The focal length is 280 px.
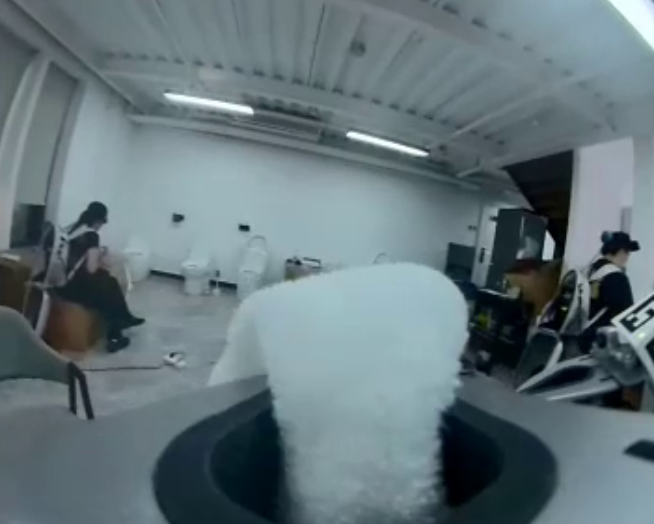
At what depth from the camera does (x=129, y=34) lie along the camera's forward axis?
6.781ft

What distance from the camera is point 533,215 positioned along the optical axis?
10.799 feet

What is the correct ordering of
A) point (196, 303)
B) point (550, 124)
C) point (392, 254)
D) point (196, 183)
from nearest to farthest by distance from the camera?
point (550, 124) < point (196, 303) < point (196, 183) < point (392, 254)

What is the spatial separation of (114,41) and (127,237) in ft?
9.617

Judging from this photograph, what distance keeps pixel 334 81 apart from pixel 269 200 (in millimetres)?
2248

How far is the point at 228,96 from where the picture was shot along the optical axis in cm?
336.2

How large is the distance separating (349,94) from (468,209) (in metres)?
3.421

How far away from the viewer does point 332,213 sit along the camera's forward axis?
4.670 meters

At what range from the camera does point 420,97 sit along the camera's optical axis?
108.54 inches

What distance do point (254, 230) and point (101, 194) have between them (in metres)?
2.416

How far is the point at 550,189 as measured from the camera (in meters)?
3.286

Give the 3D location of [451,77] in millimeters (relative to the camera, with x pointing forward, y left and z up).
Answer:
(2222, -1198, 1779)

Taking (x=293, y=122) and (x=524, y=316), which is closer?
(x=524, y=316)

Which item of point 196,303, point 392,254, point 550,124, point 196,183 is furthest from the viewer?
point 392,254

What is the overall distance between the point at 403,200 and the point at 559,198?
255.9 cm

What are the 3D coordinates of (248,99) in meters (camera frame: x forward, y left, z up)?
(3.505, 1.132, 2.239)

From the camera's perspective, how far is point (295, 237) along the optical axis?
4636mm

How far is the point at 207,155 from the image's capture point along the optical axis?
13.902 ft

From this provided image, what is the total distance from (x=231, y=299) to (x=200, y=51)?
10.725 ft

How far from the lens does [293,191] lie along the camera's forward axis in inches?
178.30

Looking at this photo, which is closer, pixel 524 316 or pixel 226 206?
pixel 524 316

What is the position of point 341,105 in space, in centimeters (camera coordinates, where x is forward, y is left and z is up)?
(304.8, -15.9, 186.9)

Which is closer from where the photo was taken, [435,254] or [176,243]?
[176,243]
